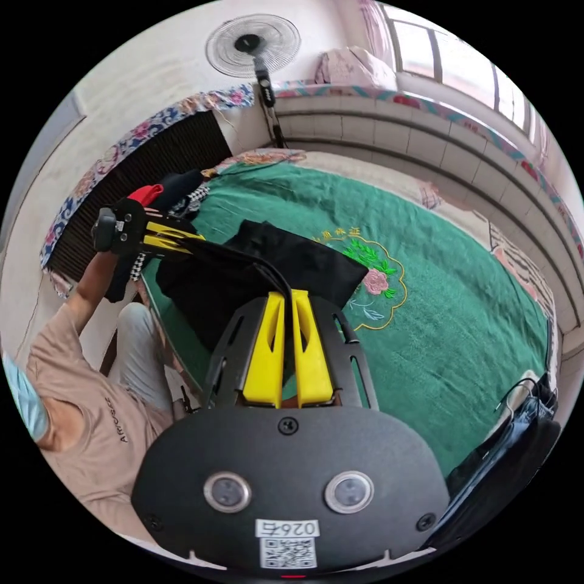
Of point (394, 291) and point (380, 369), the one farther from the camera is point (394, 291).
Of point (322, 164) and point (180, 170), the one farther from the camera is point (180, 170).
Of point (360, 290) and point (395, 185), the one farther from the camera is point (395, 185).
